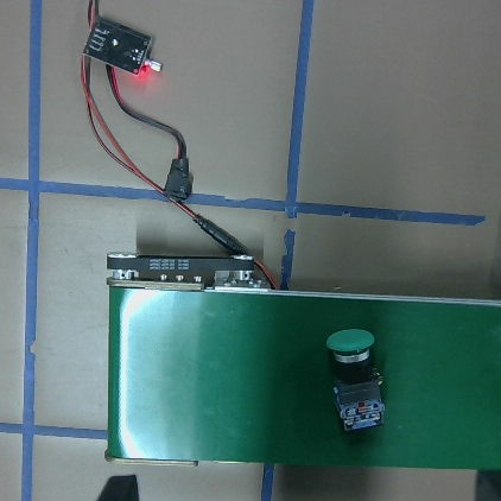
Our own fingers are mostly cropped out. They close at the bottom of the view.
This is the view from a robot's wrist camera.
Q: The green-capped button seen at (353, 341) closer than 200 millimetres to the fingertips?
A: nope
